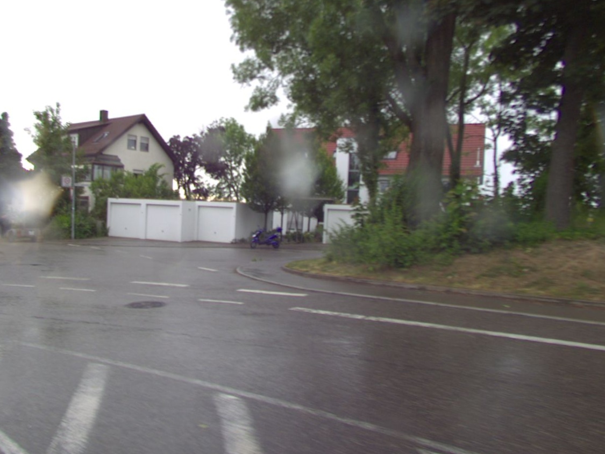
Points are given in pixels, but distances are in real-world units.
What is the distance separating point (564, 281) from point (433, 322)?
362 centimetres

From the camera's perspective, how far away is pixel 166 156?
48.4 metres

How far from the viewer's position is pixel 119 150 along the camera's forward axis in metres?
44.1

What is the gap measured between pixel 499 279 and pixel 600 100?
6292 millimetres

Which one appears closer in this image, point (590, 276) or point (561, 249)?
point (590, 276)

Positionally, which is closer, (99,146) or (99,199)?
(99,199)

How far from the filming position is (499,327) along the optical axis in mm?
7467

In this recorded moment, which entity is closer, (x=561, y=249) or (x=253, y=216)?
(x=561, y=249)

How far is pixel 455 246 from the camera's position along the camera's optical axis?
12.1 metres

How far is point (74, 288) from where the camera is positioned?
11.4 meters

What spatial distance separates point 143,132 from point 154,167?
3.18m

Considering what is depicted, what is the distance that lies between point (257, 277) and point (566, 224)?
286 inches

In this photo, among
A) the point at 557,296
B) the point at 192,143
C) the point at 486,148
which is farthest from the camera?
the point at 192,143

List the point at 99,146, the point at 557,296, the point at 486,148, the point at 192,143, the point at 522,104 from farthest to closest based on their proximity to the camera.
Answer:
the point at 192,143, the point at 99,146, the point at 486,148, the point at 522,104, the point at 557,296

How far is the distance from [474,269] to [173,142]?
4105 cm

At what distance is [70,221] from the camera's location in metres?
32.1

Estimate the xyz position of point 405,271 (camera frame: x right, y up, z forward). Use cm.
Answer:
(217, -94, 1199)

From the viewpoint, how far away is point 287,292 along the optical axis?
1094 centimetres

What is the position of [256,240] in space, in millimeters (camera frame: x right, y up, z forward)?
(-2751, -763, 31486)

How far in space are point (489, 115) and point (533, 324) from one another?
22.5 metres

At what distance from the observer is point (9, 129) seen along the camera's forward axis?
3182 centimetres

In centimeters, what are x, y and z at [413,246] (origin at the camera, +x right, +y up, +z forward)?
(238, -41, 1225)

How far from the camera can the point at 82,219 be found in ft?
109
